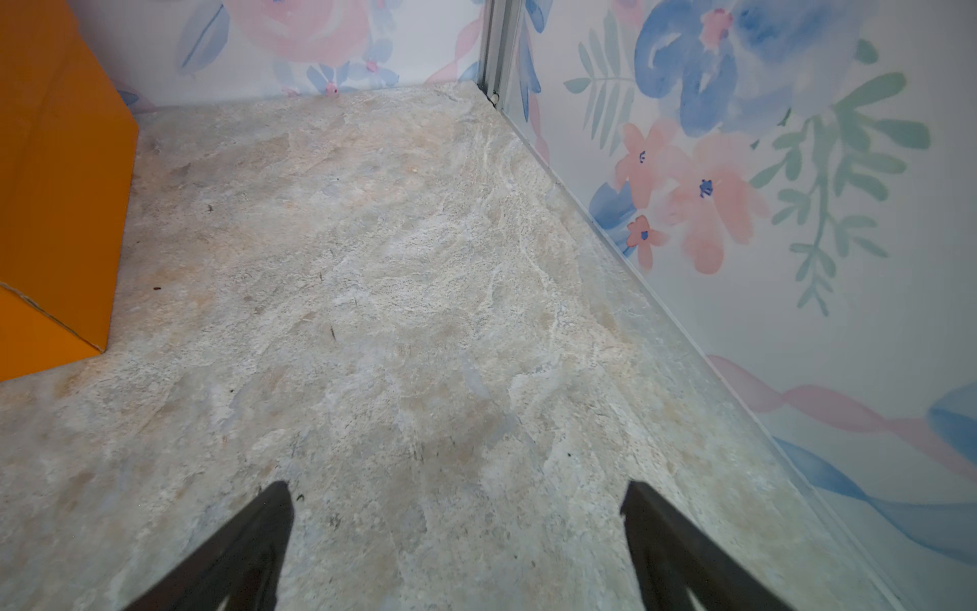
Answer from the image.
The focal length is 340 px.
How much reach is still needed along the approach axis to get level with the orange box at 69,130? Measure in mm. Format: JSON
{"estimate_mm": 189}

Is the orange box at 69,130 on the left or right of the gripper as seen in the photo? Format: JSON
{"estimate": "left"}

